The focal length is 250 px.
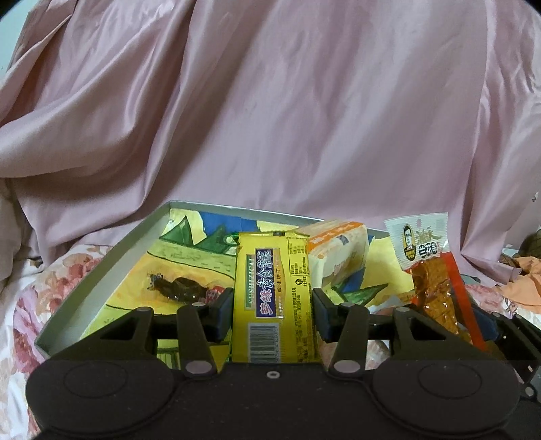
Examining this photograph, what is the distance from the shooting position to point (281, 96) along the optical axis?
0.34m

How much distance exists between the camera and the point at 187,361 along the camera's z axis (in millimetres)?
60

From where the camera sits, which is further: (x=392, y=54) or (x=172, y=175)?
(x=172, y=175)

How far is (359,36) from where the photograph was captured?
0.26 m

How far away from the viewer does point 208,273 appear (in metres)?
0.24

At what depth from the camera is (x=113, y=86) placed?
207 mm

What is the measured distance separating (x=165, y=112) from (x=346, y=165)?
0.27 metres

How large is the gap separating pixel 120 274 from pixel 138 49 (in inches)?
10.16

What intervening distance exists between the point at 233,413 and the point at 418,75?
0.41m

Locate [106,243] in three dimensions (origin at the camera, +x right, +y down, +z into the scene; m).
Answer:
(-0.208, 0.013, 0.264)

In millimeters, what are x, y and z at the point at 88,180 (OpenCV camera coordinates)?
(-244, -70, 264)

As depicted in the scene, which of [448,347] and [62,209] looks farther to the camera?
[62,209]

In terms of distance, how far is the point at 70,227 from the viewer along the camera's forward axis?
251 millimetres

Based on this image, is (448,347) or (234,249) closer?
(448,347)

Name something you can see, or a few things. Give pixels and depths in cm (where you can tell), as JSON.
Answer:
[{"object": "orange-and-white packet", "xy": [338, 250], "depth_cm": 20.6}, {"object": "floral bedcover", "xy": [20, 304]}, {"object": "shallow tray", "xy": [101, 267], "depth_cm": 18.5}, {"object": "yellow biscuit packet", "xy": [272, 270], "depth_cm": 15.0}, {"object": "pink satin sheet", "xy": [271, 118], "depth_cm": 35.8}, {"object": "dark wrapped snack", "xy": [179, 287], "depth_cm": 20.3}]

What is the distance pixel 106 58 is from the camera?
21.4 cm

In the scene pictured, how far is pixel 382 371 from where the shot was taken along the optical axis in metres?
0.05

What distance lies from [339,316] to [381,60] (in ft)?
1.13
